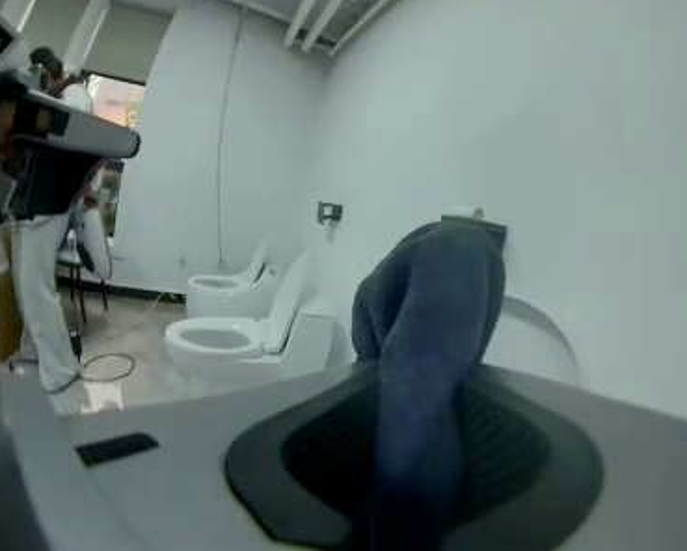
Who's farther from the camera here, pixel (457,28) or pixel (602,97)?

pixel (457,28)

Which of pixel (207,248) or pixel (479,134) is the shorter distance from the camera?

pixel (479,134)

From the camera, how far is pixel (324,155), in cm? Leave out the unit.

212

Judging from the image, how far is pixel (457,28) from pixel (602,97), in cm? Leave out the unit.

80

Tell me the distance between the camera and pixel (309,116). I need it in cm. Leave out the unit.

239

From where this photo was taken, how far away is pixel (272,209), in cm? Leave out the unit.

251

